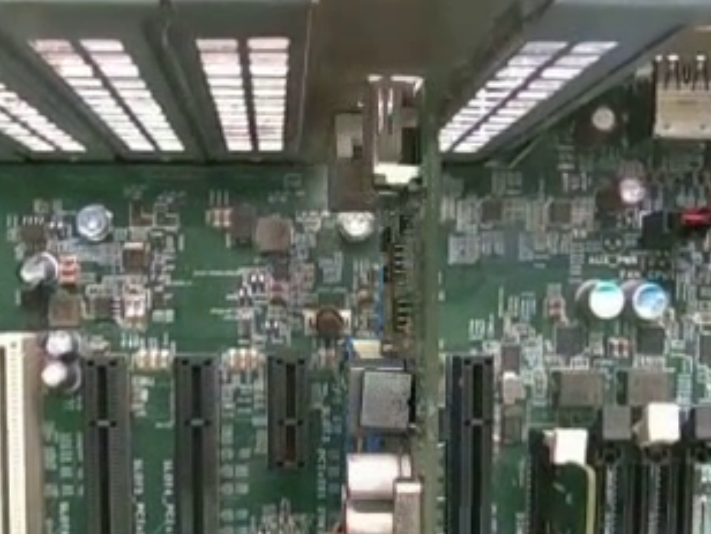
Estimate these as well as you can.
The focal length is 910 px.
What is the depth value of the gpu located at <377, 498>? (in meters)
about 0.13 metres

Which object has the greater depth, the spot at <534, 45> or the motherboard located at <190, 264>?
the motherboard located at <190, 264>

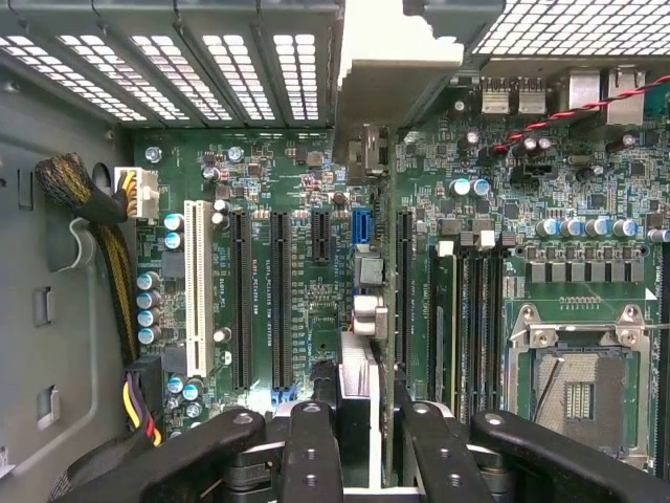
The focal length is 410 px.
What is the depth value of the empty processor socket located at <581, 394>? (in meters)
about 0.22 metres

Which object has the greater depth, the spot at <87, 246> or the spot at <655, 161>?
the spot at <655, 161>

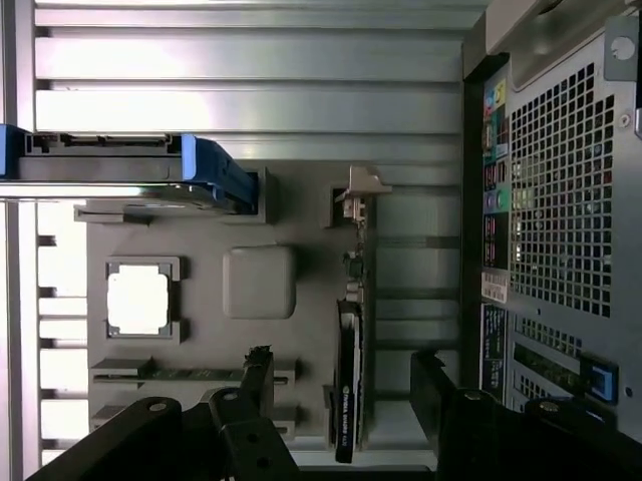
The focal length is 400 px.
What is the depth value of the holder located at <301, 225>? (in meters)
about 0.30 metres

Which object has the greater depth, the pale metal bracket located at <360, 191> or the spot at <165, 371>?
the spot at <165, 371>

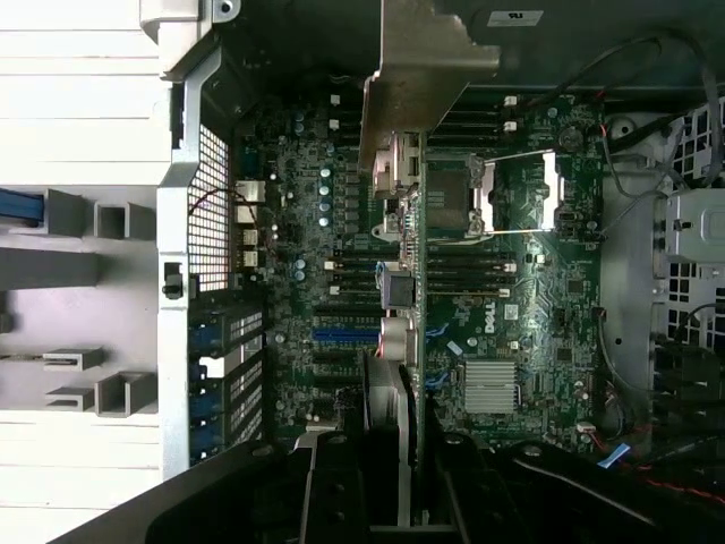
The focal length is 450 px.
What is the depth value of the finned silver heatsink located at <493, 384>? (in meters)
about 0.38 metres

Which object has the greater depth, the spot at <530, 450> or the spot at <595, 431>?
the spot at <595, 431>

